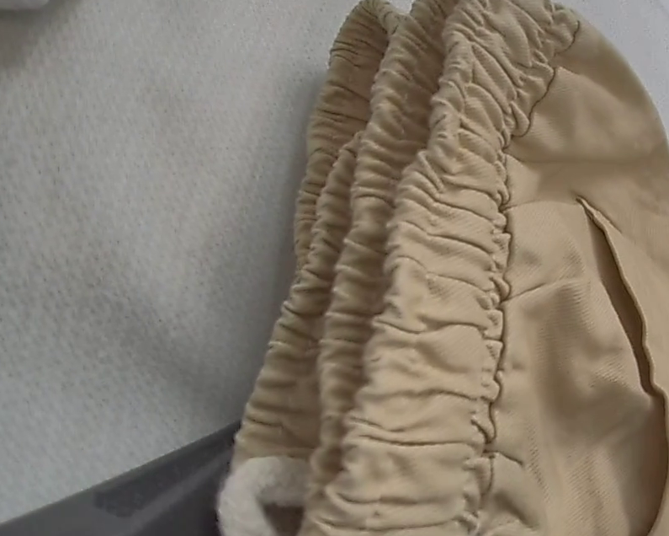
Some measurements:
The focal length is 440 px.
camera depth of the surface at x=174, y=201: 8.5 cm
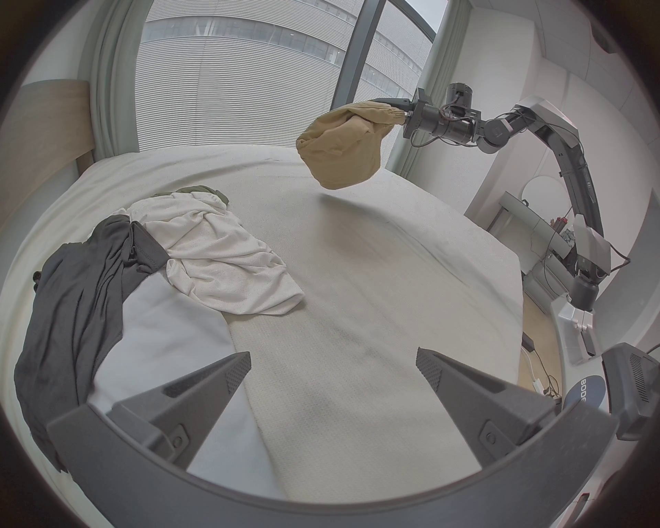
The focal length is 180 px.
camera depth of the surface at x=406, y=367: 18.0 cm
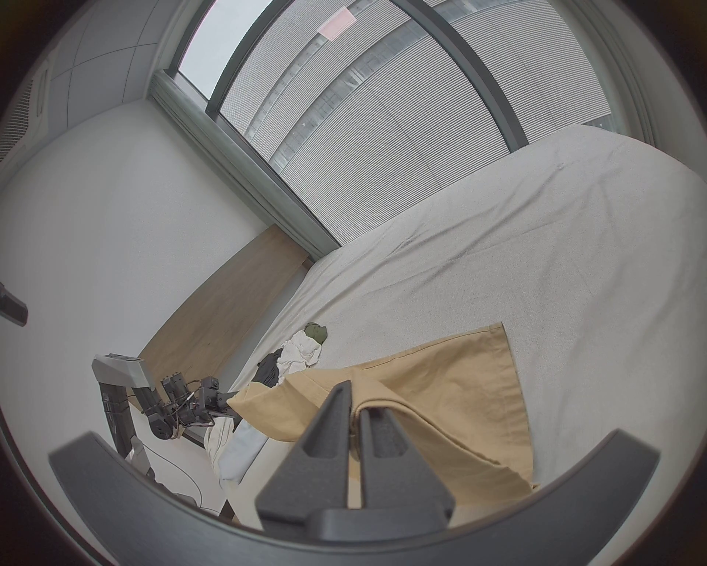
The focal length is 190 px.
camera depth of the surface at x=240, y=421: 49.0 cm
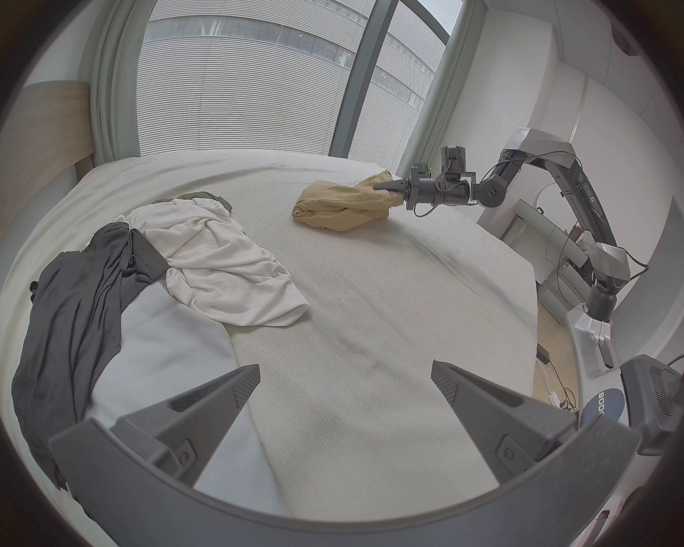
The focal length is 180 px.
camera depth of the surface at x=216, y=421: 5.1 cm
